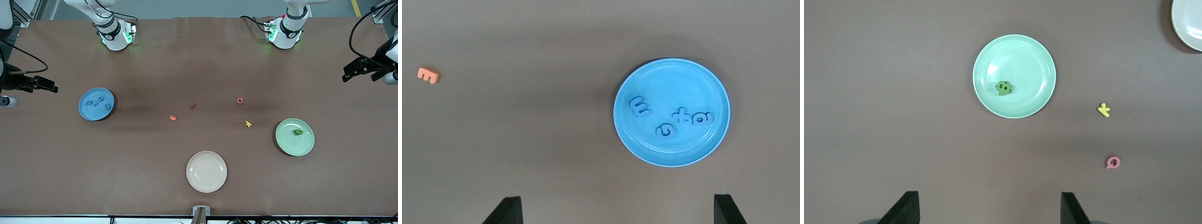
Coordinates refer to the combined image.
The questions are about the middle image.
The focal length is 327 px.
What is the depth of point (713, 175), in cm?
60.3
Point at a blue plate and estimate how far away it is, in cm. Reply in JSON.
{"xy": [671, 77], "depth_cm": 55.1}
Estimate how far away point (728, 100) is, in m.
0.534
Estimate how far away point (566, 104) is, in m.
0.580
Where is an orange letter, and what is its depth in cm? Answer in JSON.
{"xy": [427, 77], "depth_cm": 57.1}
